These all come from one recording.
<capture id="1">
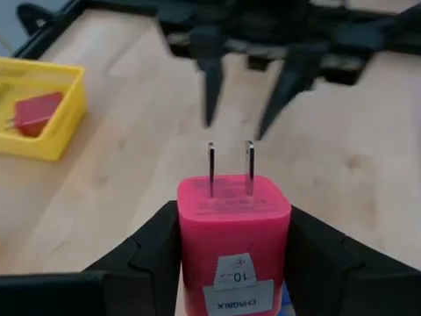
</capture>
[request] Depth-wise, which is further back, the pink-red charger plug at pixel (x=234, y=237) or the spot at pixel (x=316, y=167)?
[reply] the spot at pixel (x=316, y=167)
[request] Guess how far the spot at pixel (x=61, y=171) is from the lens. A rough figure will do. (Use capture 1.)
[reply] 12 in
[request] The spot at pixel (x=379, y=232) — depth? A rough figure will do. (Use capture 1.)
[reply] 11 in
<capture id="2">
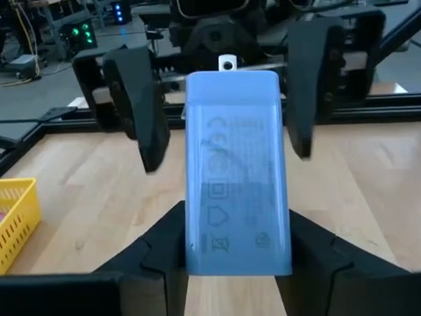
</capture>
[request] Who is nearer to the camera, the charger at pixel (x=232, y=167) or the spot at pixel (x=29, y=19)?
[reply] the charger at pixel (x=232, y=167)
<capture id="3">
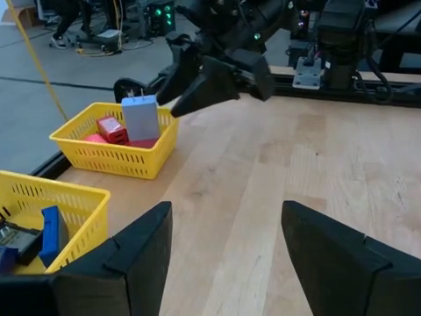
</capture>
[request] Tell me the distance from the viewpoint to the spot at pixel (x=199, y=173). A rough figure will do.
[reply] 15 in
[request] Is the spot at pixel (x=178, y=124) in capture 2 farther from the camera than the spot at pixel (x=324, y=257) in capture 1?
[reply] yep
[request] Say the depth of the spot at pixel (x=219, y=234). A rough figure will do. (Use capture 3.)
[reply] 12 in
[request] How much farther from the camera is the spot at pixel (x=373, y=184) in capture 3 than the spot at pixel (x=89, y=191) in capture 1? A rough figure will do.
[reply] 2 in
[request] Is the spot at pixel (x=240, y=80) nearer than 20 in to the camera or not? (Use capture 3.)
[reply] yep
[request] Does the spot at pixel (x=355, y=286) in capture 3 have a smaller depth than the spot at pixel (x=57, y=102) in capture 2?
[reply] yep
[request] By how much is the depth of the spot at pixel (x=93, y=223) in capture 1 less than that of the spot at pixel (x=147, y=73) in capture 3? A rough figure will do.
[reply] 116 in
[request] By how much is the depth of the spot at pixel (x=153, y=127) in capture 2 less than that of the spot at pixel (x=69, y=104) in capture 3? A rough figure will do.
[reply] 100 in
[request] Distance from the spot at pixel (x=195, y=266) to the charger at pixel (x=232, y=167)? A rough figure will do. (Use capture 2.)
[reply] 1 in
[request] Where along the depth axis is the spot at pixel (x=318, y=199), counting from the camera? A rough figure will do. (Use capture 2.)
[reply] 14 in
